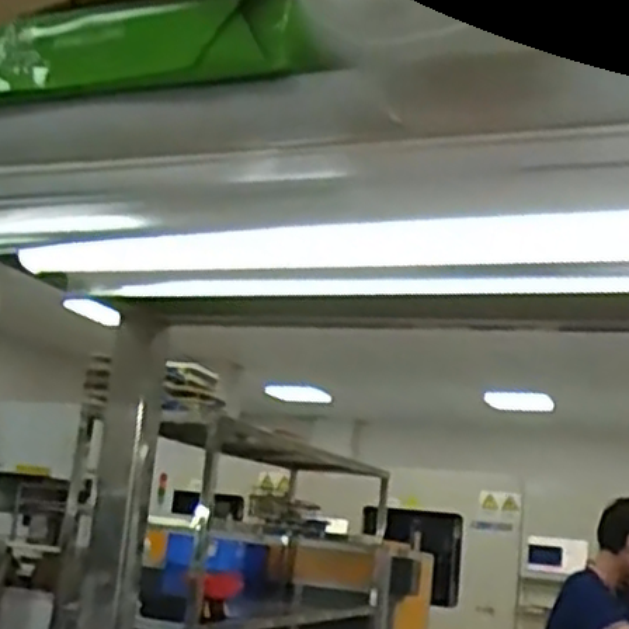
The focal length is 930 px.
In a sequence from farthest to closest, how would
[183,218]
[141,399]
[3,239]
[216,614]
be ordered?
[216,614], [141,399], [183,218], [3,239]

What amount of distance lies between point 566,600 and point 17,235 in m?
2.609

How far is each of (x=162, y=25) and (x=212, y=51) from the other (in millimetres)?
35

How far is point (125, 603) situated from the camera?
63.2 centimetres

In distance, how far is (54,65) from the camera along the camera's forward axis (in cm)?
39.1

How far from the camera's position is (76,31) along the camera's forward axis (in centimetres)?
38.7

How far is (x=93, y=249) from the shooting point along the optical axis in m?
0.468

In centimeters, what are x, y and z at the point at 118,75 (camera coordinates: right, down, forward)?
(-8.2, -10.0, 39.2)

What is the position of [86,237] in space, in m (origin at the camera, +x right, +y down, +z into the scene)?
(-0.114, -0.038, 0.467)

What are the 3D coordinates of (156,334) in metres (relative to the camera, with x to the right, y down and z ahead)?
(-0.113, 0.015, 0.664)

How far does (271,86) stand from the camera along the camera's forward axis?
1.223 feet

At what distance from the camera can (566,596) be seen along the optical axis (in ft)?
8.939

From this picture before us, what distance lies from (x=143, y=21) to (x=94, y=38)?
0.070 feet

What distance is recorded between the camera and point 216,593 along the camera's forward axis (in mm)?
2550

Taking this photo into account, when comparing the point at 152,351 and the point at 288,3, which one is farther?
the point at 152,351

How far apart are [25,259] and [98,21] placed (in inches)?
4.46

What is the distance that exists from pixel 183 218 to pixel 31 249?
0.313 feet

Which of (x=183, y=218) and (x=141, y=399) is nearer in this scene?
(x=183, y=218)

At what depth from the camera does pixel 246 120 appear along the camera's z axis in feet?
1.244

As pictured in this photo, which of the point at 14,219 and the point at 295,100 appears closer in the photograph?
the point at 295,100

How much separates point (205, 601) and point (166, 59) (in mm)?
2382

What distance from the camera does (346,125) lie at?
0.385 meters

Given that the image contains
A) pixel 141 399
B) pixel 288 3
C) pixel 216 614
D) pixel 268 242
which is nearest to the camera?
pixel 288 3
